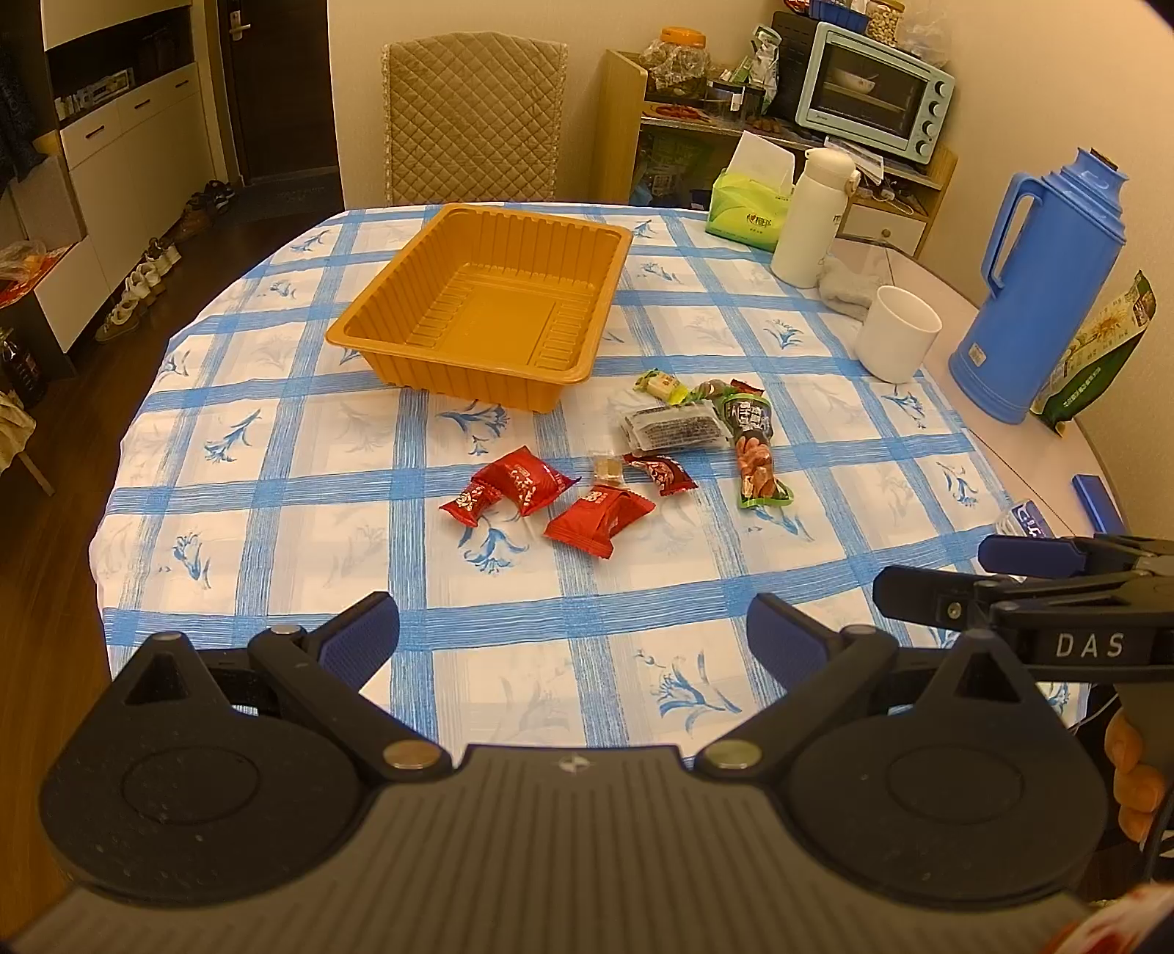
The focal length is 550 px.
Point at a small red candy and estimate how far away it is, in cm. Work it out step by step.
Location: (588, 525)
Opposite edges: (573, 546), (625, 489)
Apparent size = √((625 - 573)² + (546 - 489)²) = 77 px
Real size ≈ 5.3 cm
Distance = focal length × real size / apparent size = 550 × 5.3 / 77 = 37.9 cm
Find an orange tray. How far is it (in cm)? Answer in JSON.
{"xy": [495, 303], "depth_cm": 54.8}
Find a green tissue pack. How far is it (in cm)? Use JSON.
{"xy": [748, 210], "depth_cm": 66.7}
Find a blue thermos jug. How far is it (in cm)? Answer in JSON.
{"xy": [1033, 346], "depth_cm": 45.8}
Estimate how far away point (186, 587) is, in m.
0.316
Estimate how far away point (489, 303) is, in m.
0.547
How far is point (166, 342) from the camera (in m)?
1.599
